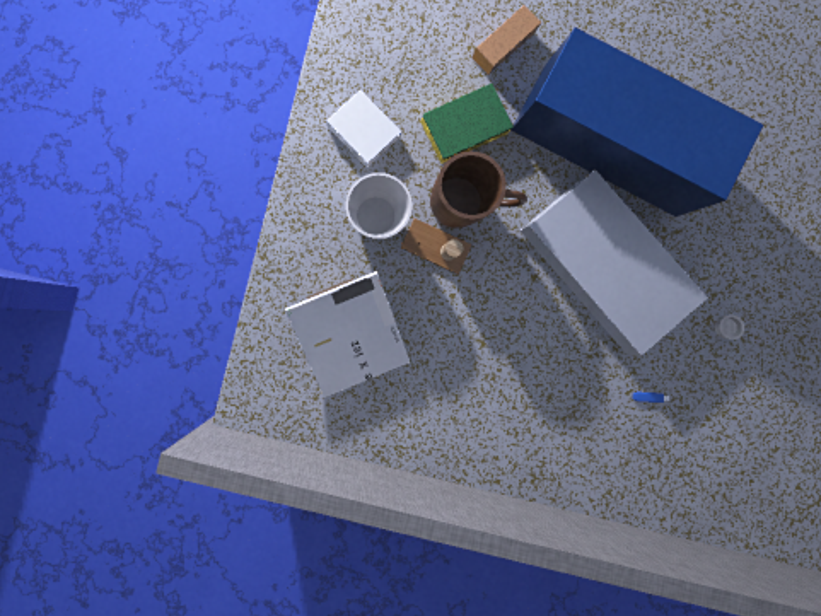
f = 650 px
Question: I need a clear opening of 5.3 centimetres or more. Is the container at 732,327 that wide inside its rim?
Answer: no

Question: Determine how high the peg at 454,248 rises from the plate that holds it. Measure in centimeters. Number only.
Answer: 4.7

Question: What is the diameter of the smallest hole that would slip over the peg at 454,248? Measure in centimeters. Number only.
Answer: 2.2

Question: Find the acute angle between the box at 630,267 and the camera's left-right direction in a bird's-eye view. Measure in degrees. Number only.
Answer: 50

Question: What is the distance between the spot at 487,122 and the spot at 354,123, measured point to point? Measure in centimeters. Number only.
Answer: 17.7

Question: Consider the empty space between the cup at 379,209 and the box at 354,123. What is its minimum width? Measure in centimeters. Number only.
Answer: 3.6

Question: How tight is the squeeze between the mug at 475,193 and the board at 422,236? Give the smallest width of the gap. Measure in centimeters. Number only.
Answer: 0.9

